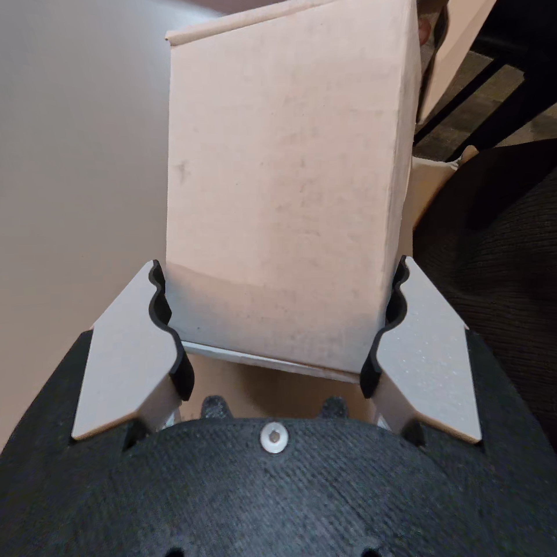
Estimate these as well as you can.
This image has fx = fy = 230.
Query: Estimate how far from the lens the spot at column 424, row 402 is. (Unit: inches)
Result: ~2.4 in
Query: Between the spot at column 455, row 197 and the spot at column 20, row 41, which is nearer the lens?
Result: the spot at column 20, row 41
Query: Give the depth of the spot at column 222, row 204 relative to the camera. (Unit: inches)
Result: ~4.3 in
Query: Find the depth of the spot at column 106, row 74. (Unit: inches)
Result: ~7.1 in
